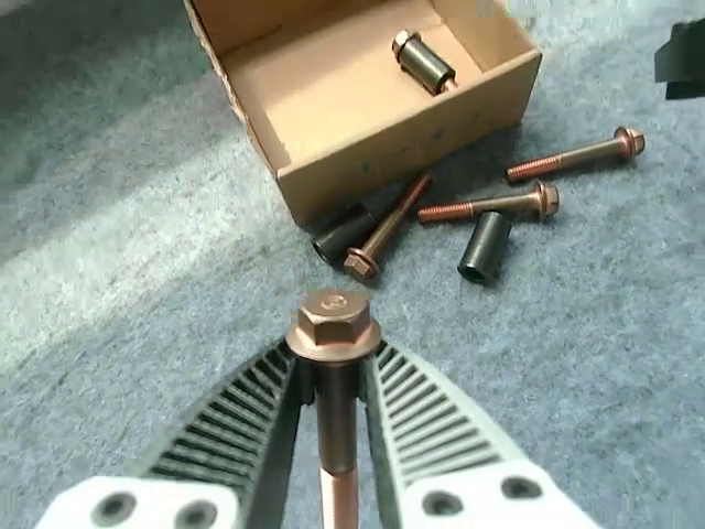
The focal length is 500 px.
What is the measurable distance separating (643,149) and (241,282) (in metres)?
0.24

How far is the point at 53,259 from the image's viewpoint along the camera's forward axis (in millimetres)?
304

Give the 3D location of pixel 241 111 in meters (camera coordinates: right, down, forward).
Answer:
(-0.059, -0.081, 0.264)

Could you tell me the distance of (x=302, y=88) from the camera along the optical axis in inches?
13.03

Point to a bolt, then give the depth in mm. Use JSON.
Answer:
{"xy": [332, 331], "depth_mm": 115}

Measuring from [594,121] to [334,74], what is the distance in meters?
0.17

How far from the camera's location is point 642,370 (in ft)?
0.79

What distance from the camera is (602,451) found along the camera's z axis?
229 millimetres

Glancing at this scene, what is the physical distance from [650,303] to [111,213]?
31.3 centimetres

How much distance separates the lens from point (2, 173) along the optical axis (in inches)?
13.21

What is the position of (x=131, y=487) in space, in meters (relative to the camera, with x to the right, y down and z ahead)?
(-0.033, 0.033, 0.074)

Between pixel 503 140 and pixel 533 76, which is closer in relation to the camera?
pixel 533 76

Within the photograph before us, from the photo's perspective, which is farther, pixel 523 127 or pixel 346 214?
pixel 523 127

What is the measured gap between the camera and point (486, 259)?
0.845ft

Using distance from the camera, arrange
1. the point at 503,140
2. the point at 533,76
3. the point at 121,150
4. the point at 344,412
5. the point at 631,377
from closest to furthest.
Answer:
the point at 344,412
the point at 631,377
the point at 533,76
the point at 503,140
the point at 121,150

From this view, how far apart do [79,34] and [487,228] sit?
0.34 m

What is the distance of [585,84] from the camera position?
31.0 cm

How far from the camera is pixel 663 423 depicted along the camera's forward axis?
0.757ft
